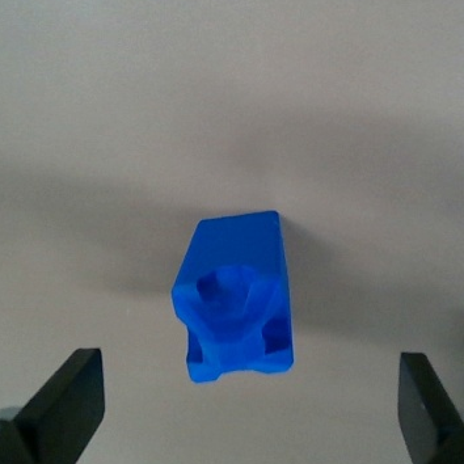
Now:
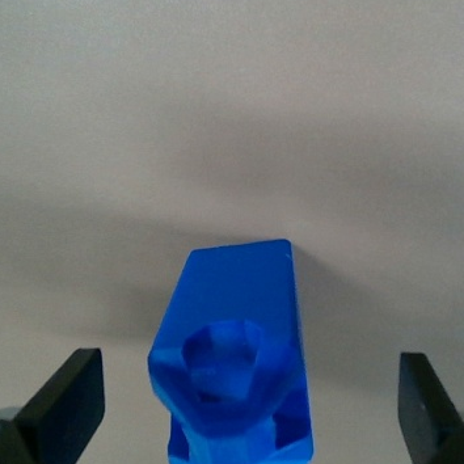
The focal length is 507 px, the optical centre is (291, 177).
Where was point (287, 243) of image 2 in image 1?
[276, 213]
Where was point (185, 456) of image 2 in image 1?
[200, 360]
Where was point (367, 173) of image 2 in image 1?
[339, 157]
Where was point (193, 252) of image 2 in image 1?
[201, 221]
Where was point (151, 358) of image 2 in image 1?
[173, 291]
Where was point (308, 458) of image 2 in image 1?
[289, 365]
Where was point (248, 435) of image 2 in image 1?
[245, 341]
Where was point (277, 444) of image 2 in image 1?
[266, 351]
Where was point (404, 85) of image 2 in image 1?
[367, 88]
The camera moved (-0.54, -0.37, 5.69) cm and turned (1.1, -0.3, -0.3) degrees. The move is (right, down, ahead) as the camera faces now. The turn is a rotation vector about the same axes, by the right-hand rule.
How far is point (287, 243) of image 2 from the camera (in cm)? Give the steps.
Same point in image 1: (276, 213)
Lens distortion: small
Without the rotation = (276, 213) rotated by (-1.1, 0.3, 0.3) degrees = (278, 223)
Disparity in y = 223 - 243 = -20 px
Pixels from centre = 223 - 177 = 46 px
Depth = (focal length * move down - pixels from centre * move ahead) / disparity = (507 * (-0.37) - 46 * 5.69) / (-20) = (-187.59 - 261.74) / (-20) = -449.33 / (-20) = 22.5 cm
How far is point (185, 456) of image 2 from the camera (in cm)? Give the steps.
Same point in image 1: (200, 360)
Lens distortion: small
Without the rotation = (200, 360) rotated by (-1.1, 0.3, 0.3) degrees = (201, 370)
Disparity in y = 370 - 456 = -86 px
Pixels from centre = 370 - 177 = 193 px
Depth = (focal length * move down - pixels from centre * move ahead) / disparity = (507 * (-0.37) - 193 * 5.69) / (-86) = (-187.59 - 1098.17) / (-86) = -1285.76 / (-86) = 15.0 cm
